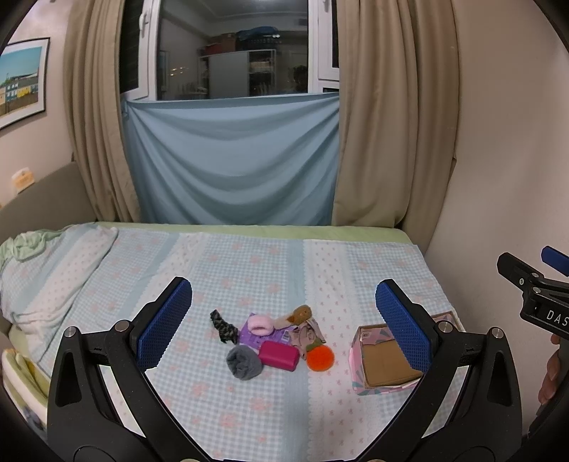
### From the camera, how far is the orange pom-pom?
The orange pom-pom sits 48.9 centimetres from the camera.

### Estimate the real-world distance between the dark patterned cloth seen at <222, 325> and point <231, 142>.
The dark patterned cloth seen at <222, 325> and point <231, 142> are 83.2 centimetres apart.

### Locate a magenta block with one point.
<278, 355>

